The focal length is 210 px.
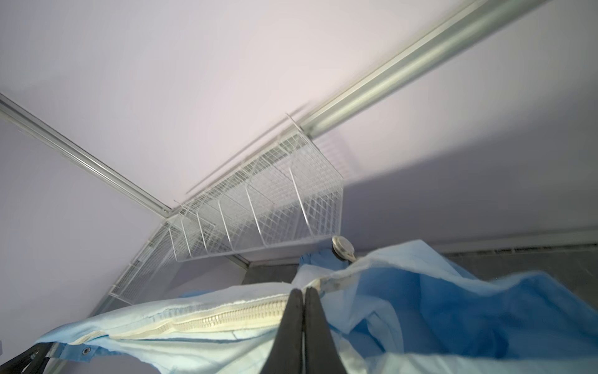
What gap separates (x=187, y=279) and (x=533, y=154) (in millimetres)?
1025

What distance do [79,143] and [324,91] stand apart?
81.2 centimetres

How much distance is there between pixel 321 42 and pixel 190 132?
0.318m

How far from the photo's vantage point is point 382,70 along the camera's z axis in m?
0.233

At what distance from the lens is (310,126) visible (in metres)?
0.314

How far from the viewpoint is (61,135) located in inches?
25.64

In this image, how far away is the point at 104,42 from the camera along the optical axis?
13.31 inches

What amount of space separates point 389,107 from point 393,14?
0.111 m

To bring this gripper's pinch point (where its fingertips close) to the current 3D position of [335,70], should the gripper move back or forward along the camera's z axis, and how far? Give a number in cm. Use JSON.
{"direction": "forward", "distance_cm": 16.1}

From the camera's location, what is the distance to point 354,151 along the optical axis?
1.205 ft

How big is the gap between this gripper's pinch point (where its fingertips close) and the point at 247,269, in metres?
0.932

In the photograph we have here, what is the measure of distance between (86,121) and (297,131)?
594 mm

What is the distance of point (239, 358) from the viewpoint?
3.79 inches

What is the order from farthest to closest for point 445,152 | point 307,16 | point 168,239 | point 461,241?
1. point 168,239
2. point 461,241
3. point 445,152
4. point 307,16

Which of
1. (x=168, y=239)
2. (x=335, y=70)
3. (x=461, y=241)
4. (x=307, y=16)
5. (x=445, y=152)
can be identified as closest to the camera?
(x=307, y=16)

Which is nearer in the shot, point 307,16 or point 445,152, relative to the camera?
point 307,16

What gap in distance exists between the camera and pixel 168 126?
436 millimetres

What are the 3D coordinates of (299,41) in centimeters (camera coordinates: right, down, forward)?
(-0.3, -15.2, 24.6)

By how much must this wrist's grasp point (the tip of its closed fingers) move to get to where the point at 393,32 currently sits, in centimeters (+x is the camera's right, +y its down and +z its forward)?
(9.4, -19.0, 11.7)

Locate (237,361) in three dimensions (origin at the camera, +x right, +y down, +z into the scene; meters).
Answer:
(-0.029, 0.077, 0.096)

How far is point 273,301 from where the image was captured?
11.6cm

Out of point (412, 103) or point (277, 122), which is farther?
point (277, 122)

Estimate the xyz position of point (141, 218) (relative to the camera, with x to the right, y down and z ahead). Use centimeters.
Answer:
(-59.1, 13.0, 77.3)

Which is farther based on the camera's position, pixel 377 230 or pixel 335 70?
pixel 377 230

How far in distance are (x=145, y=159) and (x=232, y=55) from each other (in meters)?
0.464

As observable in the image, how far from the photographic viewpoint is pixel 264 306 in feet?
0.342

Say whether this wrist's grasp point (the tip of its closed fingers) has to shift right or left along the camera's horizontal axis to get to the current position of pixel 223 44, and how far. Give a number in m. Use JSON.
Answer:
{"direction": "left", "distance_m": 0.103}
